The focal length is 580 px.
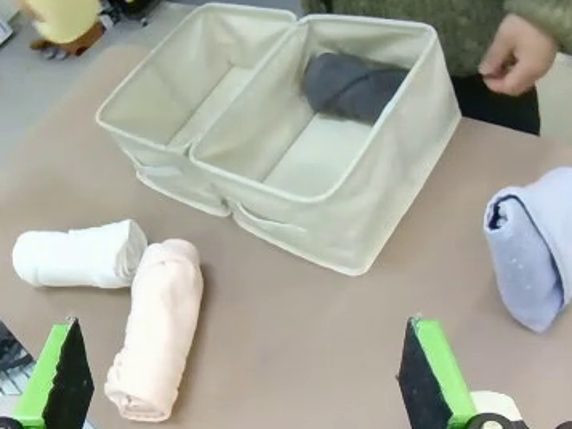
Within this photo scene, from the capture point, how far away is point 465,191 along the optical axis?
68.7cm

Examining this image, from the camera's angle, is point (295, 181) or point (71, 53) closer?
point (295, 181)

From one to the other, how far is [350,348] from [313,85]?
0.36 metres

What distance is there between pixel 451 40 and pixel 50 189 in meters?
0.73

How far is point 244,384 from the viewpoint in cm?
64.5

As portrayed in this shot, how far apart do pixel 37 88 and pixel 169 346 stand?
118.18 inches

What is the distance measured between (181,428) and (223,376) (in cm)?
7.8

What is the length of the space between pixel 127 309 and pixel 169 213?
0.16 m

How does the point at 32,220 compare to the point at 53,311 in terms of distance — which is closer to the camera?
the point at 53,311

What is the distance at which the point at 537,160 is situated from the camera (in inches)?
26.44

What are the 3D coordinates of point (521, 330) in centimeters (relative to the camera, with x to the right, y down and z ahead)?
(24.5, 12.2, 56.5)

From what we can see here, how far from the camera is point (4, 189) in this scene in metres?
1.06

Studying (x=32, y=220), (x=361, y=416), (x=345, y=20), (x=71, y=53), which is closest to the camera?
(x=361, y=416)

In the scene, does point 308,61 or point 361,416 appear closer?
point 361,416

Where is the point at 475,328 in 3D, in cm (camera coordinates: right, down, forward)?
(20.0, 12.1, 58.5)

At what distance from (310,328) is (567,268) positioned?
292mm

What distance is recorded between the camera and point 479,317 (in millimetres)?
590

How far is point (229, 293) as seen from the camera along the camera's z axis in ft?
2.39

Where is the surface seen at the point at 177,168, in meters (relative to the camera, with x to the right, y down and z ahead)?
(-0.143, -0.060, 0.757)

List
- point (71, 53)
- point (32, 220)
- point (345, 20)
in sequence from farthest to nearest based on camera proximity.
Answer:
point (71, 53) → point (32, 220) → point (345, 20)

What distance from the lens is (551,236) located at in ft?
1.58

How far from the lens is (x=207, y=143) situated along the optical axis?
71.1cm

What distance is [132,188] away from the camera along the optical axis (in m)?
0.92
